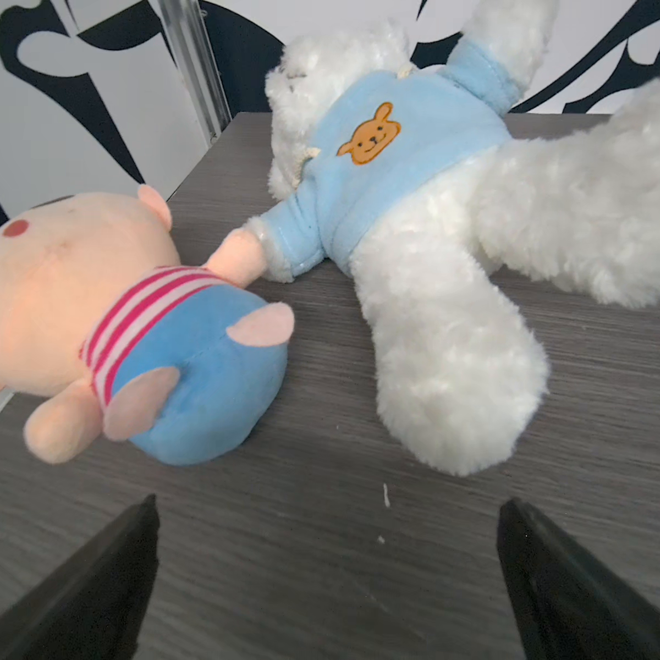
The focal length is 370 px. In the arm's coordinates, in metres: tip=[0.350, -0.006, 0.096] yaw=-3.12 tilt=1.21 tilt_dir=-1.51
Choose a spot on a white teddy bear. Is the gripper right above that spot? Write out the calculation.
White teddy bear: at (633, 212)
Going straight down, the gripper lands at: (339, 585)
Gap right in the image ≈ 0.108 m
Gap up in the image ≈ 0.080 m
Image right, in the arm's axes = (cos(yaw), sin(yaw)) = (cos(-3.12), sin(-3.12)) = (-1.000, -0.022)
Image up, in the arm's axes = (-sin(yaw), cos(yaw)) = (0.022, -1.000)
Move = gap right · image right + gap up · image up = 0.108 · (-1.000, -0.022) + 0.080 · (0.022, -1.000) = (-0.106, -0.082) m
Goal = tip + move = (0.350, -0.006) + (-0.106, -0.082) = (0.244, -0.088) m
Length of the move = √((-0.106)² + (-0.082)²) = 0.134 m
Lined up (within 0.02 m)? 0.134 ≥ 0.02, so no
